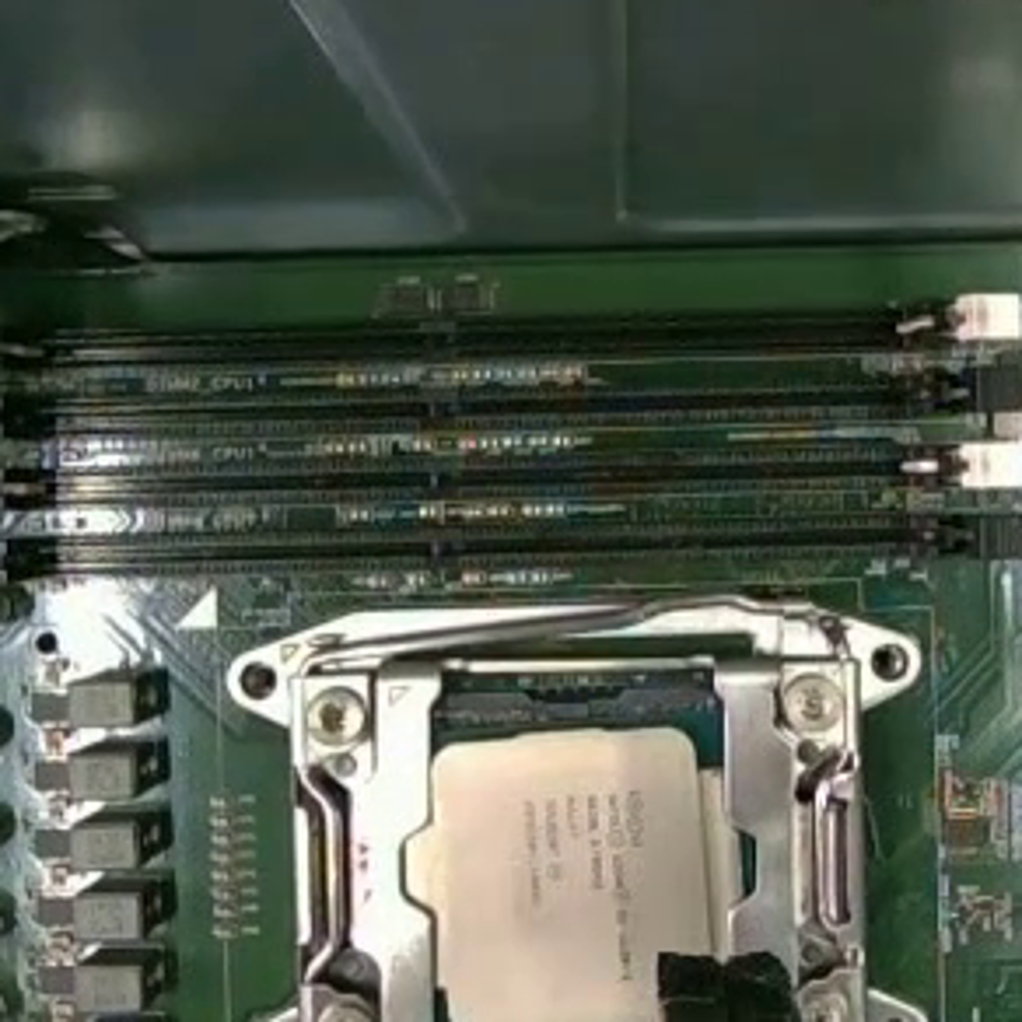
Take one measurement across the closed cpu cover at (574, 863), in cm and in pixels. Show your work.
Actual size ≈ 8.2 cm
Edge pixels: (295, 869), (859, 858)
Size in the image = √((859 − 295)² + (869 − 858)²) = 564 px
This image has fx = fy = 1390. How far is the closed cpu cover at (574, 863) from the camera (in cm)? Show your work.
Depth = focal length × actual size ÷ size in the image = 1390 × 8.2 ÷ 564 = 20.2 cm
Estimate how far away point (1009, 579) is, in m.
0.209
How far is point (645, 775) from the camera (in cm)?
19.9
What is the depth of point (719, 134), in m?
0.151
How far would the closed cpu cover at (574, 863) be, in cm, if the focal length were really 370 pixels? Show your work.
Depth = focal length × actual size ÷ size in the image = 370 × 8.2 ÷ 564 = 5.4 cm
